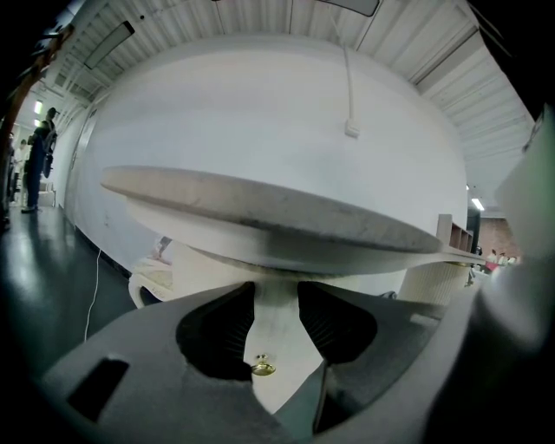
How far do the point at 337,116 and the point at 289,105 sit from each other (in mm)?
295

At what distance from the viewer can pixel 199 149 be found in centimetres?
60.6

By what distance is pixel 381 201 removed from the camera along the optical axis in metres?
0.646

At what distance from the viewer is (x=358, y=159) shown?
24.84 inches

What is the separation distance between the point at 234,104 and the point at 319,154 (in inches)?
22.87

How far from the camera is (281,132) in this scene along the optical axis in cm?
61.4

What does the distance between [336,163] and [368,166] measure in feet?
0.715

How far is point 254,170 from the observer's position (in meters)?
0.620

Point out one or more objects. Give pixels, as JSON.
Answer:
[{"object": "small brass knob", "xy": [263, 367]}]

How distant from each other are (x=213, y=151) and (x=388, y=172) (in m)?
1.034

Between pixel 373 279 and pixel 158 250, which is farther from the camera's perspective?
pixel 373 279

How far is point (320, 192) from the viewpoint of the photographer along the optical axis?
631mm

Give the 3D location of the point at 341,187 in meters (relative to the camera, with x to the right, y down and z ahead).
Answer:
(0.335, -0.175, 0.635)

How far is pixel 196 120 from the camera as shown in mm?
593

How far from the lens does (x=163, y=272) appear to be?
0.411 meters

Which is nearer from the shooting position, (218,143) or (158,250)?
(158,250)

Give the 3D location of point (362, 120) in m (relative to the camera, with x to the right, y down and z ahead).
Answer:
(0.544, -0.644, 0.620)

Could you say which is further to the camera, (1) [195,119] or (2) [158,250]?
(1) [195,119]
